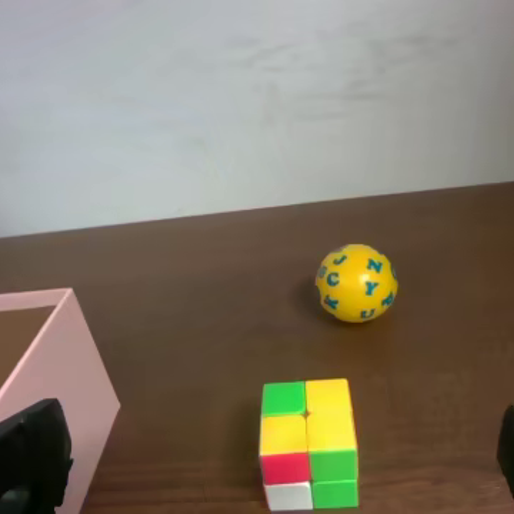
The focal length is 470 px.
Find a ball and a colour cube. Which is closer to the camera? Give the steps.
Ball: pixel (356, 276), depth ≈ 35.6 cm
Colour cube: pixel (309, 440), depth ≈ 23.3 cm
Comparison: 23.3 < 35.6
Closer to the camera: colour cube
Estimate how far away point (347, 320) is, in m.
0.374
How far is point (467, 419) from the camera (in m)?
0.297
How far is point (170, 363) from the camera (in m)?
0.372
